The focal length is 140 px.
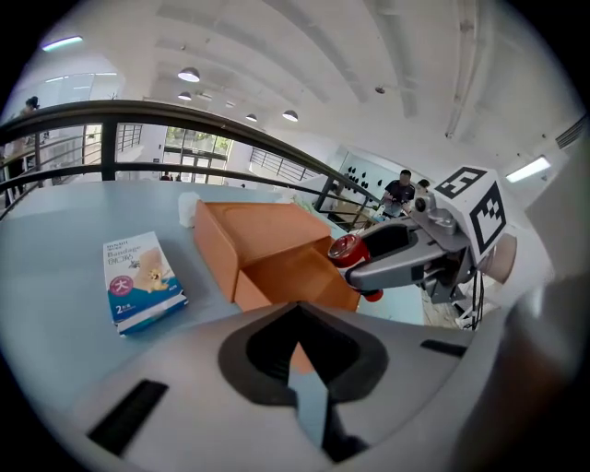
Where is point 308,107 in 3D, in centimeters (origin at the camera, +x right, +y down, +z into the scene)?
(37.3, -368.6, 312.7)

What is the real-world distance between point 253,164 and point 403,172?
17.880 feet

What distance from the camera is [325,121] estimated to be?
3.448 m

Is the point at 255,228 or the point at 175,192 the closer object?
the point at 255,228

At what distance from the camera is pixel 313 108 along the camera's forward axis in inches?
122.80

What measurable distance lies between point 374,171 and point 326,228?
5.289 meters

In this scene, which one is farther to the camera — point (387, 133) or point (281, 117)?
point (281, 117)

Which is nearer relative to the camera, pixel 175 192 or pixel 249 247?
pixel 249 247

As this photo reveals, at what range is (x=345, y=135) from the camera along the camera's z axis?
3.501 meters

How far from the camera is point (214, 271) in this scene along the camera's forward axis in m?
0.174

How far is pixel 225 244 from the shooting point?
147 millimetres

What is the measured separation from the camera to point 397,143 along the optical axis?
2.720 m

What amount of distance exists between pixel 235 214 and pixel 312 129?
517.3 centimetres

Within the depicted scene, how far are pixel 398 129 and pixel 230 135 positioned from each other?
4275 millimetres

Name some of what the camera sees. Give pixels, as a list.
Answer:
- small bottle (348, 251)

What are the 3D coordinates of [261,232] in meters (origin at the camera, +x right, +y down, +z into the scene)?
(-0.051, -0.004, 0.203)

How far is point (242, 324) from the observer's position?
0.063 meters

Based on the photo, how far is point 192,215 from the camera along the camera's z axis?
0.231 metres
